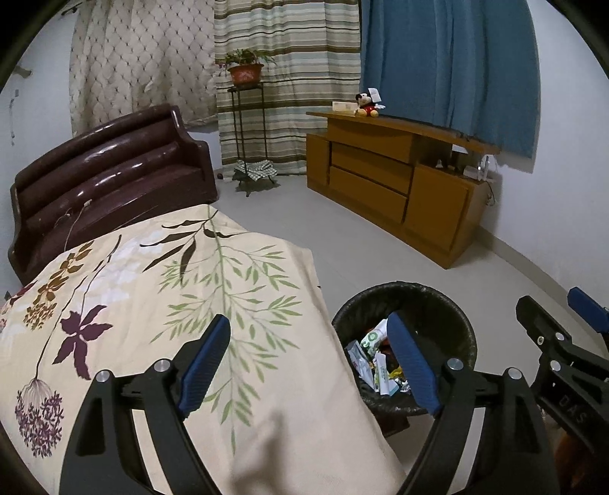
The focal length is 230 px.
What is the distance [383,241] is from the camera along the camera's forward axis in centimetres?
135.8

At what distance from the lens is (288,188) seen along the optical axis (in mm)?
2016

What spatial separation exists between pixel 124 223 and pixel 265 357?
167.1 cm

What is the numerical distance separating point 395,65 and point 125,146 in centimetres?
233.1

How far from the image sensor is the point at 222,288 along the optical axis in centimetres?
26.7

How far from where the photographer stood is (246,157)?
202.5 cm

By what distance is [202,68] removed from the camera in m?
1.554

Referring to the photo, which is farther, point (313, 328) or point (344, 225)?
point (344, 225)

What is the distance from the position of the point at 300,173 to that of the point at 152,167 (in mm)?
1443

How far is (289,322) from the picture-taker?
0.227 m

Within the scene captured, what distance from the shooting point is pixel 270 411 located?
0.157 metres

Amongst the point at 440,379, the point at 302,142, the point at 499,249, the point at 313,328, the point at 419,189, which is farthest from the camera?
the point at 302,142

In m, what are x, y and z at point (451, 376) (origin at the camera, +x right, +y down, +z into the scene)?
(0.051, 0.042, 0.063)

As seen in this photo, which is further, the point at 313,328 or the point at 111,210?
the point at 111,210

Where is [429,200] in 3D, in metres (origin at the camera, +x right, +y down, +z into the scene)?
(0.627, -0.287, 1.067)

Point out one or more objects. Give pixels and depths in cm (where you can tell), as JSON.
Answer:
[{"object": "dark brown sofa", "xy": [106, 178]}, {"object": "wooden cabinet", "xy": [400, 187], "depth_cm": 120.1}, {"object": "plant stand", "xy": [241, 125], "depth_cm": 176.2}, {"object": "flowered tablecloth", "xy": [152, 289], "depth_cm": 26.3}]

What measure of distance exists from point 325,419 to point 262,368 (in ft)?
0.237

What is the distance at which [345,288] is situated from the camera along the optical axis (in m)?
1.080
